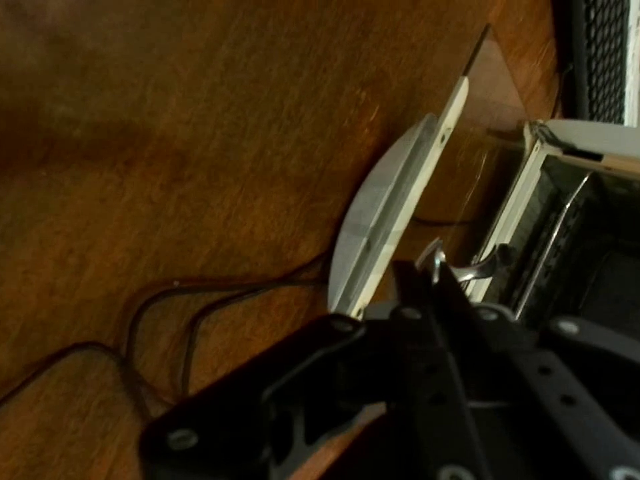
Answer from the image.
Can you tell how far point (217, 183) is from the camera?
9.7 inches.

Depth reading at point (125, 104)?
8.0 inches.

What distance is point (27, 225) from the camera at?
7.5 inches.

Depth check: which is nearer the camera, point (359, 105) or point (534, 391)?
Point (534, 391).

Find which of point (62, 444) and point (126, 82) lies farther from the camera.
Point (62, 444).

